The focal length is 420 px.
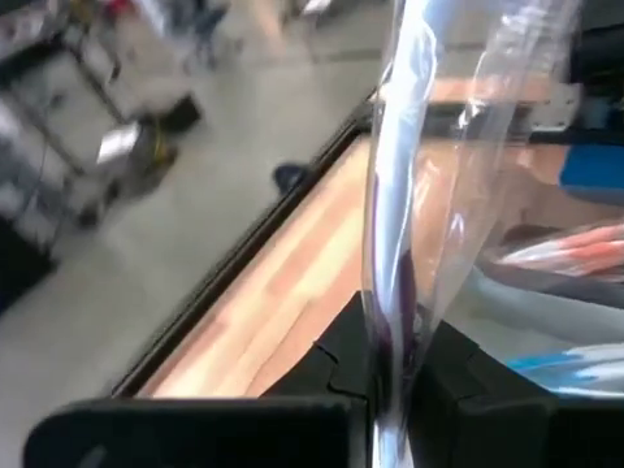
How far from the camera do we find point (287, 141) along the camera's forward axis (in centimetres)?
270.1

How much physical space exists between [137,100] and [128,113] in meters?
0.269

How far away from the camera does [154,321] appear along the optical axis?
1.928 meters

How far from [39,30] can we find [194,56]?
170.3 cm

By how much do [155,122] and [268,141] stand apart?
1011 mm

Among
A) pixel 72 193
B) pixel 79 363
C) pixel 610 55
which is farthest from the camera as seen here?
pixel 72 193

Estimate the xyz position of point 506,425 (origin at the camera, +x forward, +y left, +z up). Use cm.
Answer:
(4.4, -2.1, -2.1)

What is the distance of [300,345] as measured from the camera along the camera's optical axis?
45.7 centimetres

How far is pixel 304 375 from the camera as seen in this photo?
0.065 m

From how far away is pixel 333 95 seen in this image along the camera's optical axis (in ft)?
9.641

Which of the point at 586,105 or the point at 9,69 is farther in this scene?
the point at 9,69

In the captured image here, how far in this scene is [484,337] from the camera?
375 millimetres

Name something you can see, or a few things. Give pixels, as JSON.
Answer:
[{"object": "wrapped toothbrush", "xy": [395, 221]}]

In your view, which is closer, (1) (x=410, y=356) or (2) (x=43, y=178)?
(1) (x=410, y=356)

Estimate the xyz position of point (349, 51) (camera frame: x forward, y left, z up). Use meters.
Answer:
(3.405, -0.306, 1.481)

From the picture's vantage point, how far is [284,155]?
2578mm

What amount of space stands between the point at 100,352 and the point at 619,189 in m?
2.017

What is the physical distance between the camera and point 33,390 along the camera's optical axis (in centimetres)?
188.1
